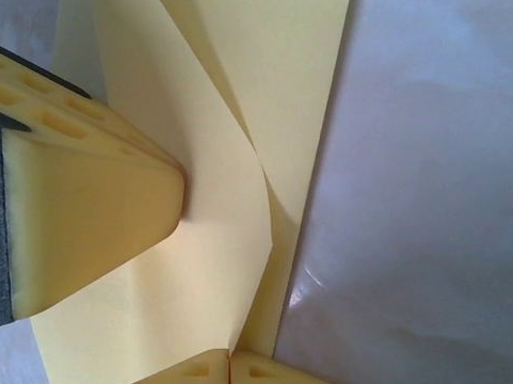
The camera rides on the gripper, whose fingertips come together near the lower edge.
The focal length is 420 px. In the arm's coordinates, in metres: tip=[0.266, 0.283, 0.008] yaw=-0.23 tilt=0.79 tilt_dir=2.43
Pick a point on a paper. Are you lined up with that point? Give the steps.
Paper: pixel (218, 48)
Going straight down, the gripper lands at: (234, 369)
Error right in the picture ~ -0.003 m
Error up in the picture ~ 0.070 m
Picture right, in the arm's axes = (cos(yaw), sin(yaw)) = (cos(-0.23), sin(-0.23)) = (0.974, -0.228)
Picture up, in the arm's axes = (-sin(yaw), cos(yaw)) = (0.228, 0.974)
Move = error right * picture right + error up * picture up = -0.003 * (0.974, -0.228) + 0.070 * (0.228, 0.974) = (0.013, 0.069) m
Target = tip + move = (0.266, 0.283) + (0.013, 0.069) = (0.279, 0.352) m
Length of the move = sqrt(0.013**2 + 0.069**2) = 0.070 m
Lined up (within 0.02 m)? 0.070 >= 0.02, so no
